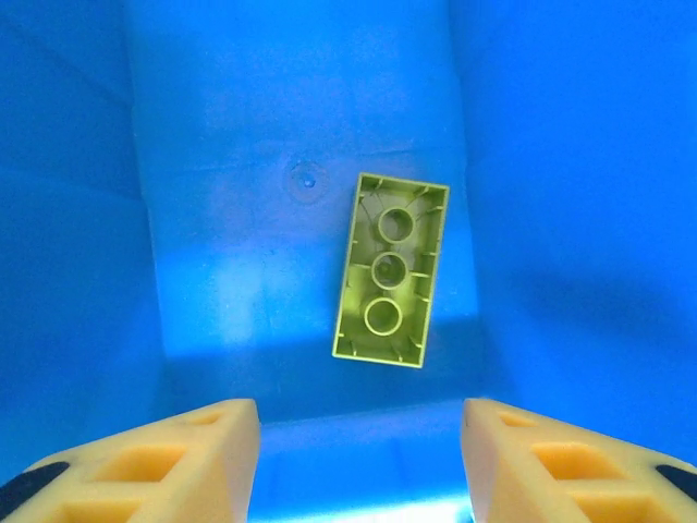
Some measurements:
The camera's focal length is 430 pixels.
Left of the end effector or right of it, where's the blue container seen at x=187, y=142? The answer is left.
Give me the range from the camera to the blue container. Its depth is about 0.161 m.
